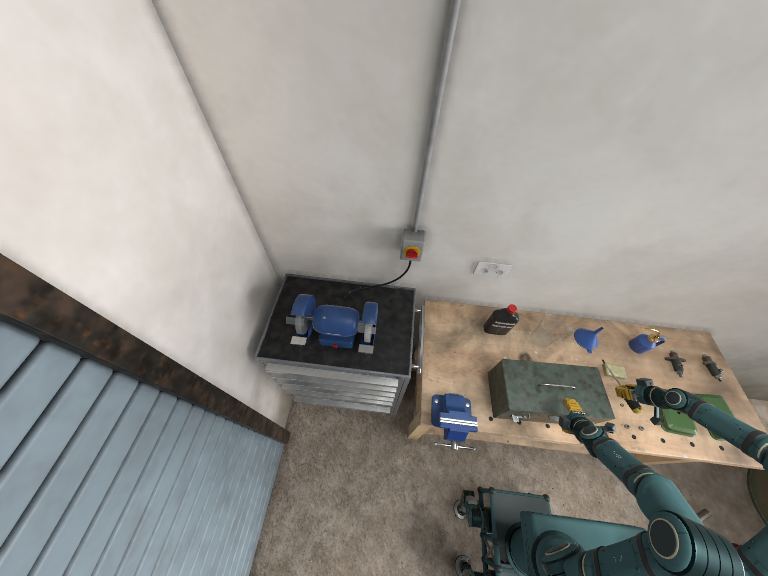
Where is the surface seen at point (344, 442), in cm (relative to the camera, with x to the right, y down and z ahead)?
(-26.5, 103.6, 193.2)

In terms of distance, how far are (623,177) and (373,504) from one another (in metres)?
2.032

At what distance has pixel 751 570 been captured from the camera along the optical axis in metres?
0.668

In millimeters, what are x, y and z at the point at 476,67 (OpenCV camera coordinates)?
(221, -528, 689)

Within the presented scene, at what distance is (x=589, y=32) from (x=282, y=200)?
980 millimetres

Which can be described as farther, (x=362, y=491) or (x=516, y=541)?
(x=362, y=491)

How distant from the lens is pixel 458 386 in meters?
1.298

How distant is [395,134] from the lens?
0.842 meters

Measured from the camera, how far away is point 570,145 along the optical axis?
2.668 feet

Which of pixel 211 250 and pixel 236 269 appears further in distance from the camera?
pixel 236 269

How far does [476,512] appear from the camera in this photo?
1.410m

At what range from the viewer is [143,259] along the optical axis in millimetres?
711

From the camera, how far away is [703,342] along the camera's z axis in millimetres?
1474

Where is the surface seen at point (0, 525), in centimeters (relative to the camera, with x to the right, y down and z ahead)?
(-62.3, 38.6, 46.8)

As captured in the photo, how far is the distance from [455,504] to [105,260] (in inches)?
81.14

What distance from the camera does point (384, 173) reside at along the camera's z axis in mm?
953

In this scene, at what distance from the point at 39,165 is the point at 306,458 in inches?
75.23

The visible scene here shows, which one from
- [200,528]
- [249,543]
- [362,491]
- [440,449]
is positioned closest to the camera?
[200,528]

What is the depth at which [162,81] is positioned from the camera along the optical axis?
706mm

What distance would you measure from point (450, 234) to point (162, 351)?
102.5 cm

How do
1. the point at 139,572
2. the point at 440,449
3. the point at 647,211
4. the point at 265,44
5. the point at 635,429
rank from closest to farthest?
the point at 265,44 → the point at 139,572 → the point at 647,211 → the point at 635,429 → the point at 440,449

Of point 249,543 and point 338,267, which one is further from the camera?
point 249,543

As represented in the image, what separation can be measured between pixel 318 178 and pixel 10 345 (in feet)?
2.639
